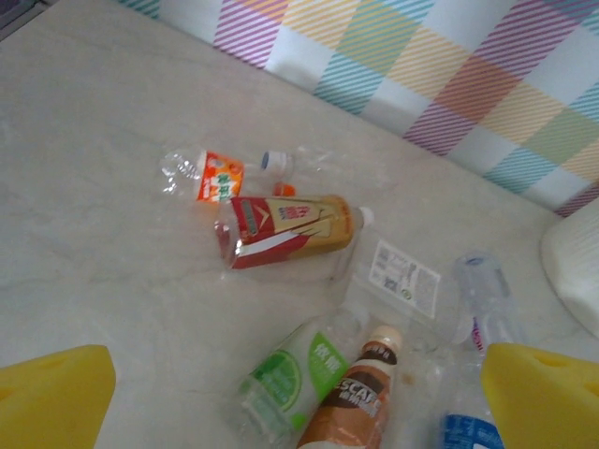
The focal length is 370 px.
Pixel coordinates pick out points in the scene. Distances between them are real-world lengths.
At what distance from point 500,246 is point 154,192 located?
1.694 ft

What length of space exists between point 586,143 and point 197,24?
0.643 meters

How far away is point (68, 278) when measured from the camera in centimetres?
32.3

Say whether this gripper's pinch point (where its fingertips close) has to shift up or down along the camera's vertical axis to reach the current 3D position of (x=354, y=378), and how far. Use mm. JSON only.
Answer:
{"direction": "down", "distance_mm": 100}

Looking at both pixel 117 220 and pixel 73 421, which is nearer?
pixel 73 421

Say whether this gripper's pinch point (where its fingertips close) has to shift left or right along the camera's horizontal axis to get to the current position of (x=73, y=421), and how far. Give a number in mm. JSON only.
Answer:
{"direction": "left", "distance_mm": 48}

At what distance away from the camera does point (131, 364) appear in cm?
30.6

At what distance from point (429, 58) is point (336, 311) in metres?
0.399

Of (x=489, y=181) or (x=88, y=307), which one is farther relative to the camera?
(x=489, y=181)

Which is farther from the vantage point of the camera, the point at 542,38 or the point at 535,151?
the point at 535,151

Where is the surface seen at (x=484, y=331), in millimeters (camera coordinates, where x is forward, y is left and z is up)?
(431, -224, -125)

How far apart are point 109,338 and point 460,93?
569 mm

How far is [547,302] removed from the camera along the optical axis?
0.553 metres

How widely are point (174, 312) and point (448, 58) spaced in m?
0.498

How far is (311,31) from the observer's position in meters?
0.528

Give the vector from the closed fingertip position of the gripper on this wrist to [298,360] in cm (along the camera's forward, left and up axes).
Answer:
(21.1, -0.2, -7.7)

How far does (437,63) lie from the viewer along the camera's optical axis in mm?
531

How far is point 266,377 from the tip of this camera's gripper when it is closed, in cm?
21.4

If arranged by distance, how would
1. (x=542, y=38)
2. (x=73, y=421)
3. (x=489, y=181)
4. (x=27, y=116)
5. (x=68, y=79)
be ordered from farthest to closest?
(x=489, y=181) → (x=542, y=38) → (x=68, y=79) → (x=27, y=116) → (x=73, y=421)

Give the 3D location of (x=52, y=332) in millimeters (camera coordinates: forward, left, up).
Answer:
(297, 197, -87)

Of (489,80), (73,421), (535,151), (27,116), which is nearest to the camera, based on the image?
(73,421)

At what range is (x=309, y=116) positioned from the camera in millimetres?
566

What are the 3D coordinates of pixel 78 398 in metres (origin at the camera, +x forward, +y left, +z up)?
(0.079, 0.047, -0.038)

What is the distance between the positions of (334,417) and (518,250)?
46.0 cm

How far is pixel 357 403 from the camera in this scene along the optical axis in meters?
0.303

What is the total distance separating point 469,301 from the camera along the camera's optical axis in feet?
1.516

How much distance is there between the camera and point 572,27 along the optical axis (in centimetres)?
46.7
